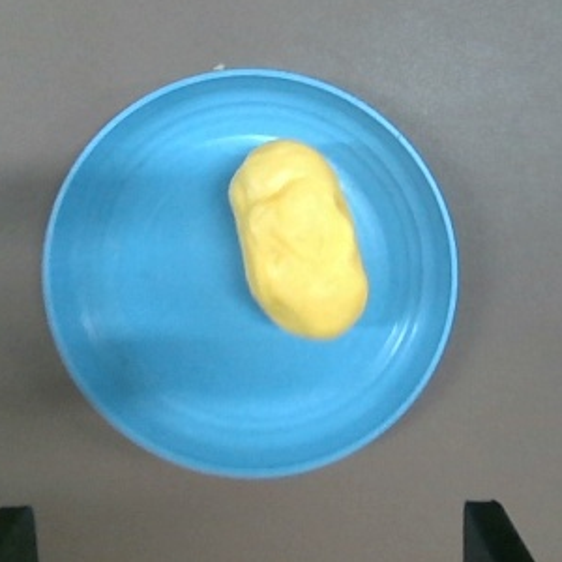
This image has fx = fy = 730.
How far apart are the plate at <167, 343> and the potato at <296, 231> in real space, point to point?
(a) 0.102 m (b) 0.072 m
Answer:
a
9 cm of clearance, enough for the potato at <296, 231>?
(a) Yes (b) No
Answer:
a
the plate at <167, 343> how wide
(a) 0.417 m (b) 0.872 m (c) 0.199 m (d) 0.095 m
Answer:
c
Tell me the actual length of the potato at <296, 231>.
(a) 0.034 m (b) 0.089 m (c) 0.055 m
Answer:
b
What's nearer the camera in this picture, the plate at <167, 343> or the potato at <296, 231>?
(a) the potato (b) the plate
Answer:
a
